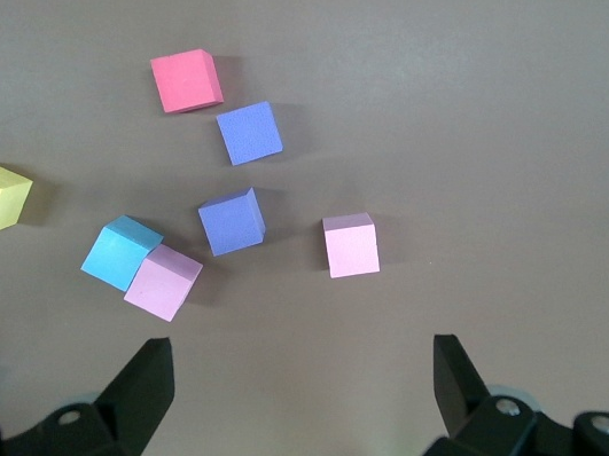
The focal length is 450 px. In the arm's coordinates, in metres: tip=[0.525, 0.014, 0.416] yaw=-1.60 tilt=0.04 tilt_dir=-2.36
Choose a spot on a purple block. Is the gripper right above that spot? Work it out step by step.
Purple block: at (349, 233)
Spot straight below the gripper: (311, 181)
Offset right in the image ≈ 0.044 m
Offset up in the image ≈ -0.055 m
Image right, in the arm's axes = (cos(yaw), sin(yaw)) = (cos(-1.60), sin(-1.60)) = (-0.029, -1.000)
Image up, in the arm's axes = (-sin(yaw), cos(yaw)) = (1.000, -0.029)
Move = offset right × image right + offset up × image up = 0.044 × (-0.029, -1.000) + (-0.055) × (1.000, -0.029) = (-0.056, -0.042) m
Goal = tip + move = (0.525, 0.014) + (-0.056, -0.042) = (0.469, -0.028) m
Distance to move = √((-0.056)² + (-0.042)²) = 0.070 m
Lined up (within 0.02 m)? 0.070 ≥ 0.02, so no
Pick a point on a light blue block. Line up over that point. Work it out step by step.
Light blue block: at (125, 241)
Spot straight below the gripper: (311, 181)
Offset right in the image ≈ -0.221 m
Offset up in the image ≈ -0.057 m
Image right, in the arm's axes = (cos(yaw), sin(yaw)) = (cos(-1.60), sin(-1.60)) = (-0.029, -1.000)
Image up, in the arm's axes = (-sin(yaw), cos(yaw)) = (1.000, -0.029)
Move = offset right × image right + offset up × image up = -0.221 × (-0.029, -1.000) + (-0.057) × (1.000, -0.029) = (-0.051, 0.223) m
Goal = tip + move = (0.525, 0.014) + (-0.051, 0.223) = (0.474, 0.237) m
Distance to move = √((-0.051)² + 0.223²) = 0.229 m
Lined up before moving (within 0.02 m)? 0.229 ≥ 0.02, so no
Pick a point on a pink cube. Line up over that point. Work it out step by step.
Pink cube: at (186, 77)
Spot straight below the gripper: (311, 181)
Offset right in the image ≈ -0.137 m
Offset up in the image ≈ 0.131 m
Image right, in the arm's axes = (cos(yaw), sin(yaw)) = (cos(-1.60), sin(-1.60)) = (-0.029, -1.000)
Image up, in the arm's axes = (-sin(yaw), cos(yaw)) = (1.000, -0.029)
Move = offset right × image right + offset up × image up = -0.137 × (-0.029, -1.000) + 0.131 × (1.000, -0.029) = (0.135, 0.133) m
Goal = tip + move = (0.525, 0.014) + (0.135, 0.133) = (0.660, 0.147) m
Distance to move = √(0.135² + 0.133²) = 0.190 m
Lined up before moving (within 0.02 m)? 0.190 ≥ 0.02, so no
